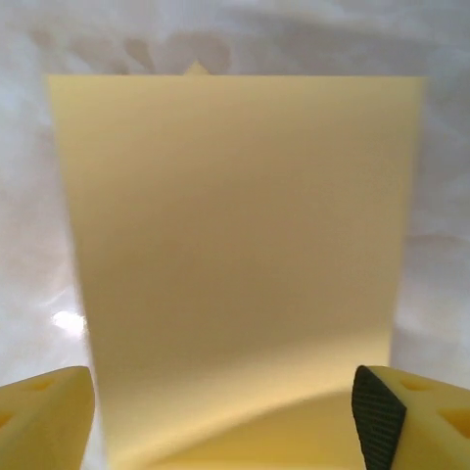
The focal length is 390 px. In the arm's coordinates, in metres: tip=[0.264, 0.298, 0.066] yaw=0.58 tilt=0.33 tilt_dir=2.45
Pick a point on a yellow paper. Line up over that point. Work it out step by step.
Yellow paper: at (238, 203)
Going straight down, the gripper lands at: (240, 309)
Error right in the picture ~ -0.001 m
Error up in the picture ~ 0.042 m
Picture right, in the arm's axes = (cos(yaw), sin(yaw)) = (cos(0.58), sin(0.58)) = (0.836, 0.548)
Picture up, in the arm's axes = (-sin(yaw), cos(yaw)) = (-0.548, 0.836)
Move = error right * picture right + error up * picture up = -0.001 * (0.836, 0.548) + 0.042 * (-0.548, 0.836) = (-0.024, 0.035) m
New position = tip + move = (0.264, 0.298) + (-0.024, 0.035) = (0.240, 0.333) m
Length of the move = sqrt((-0.024)**2 + 0.035**2) = 0.042 m
Already lined up (within 0.02 m)? 0.042 >= 0.02, so no
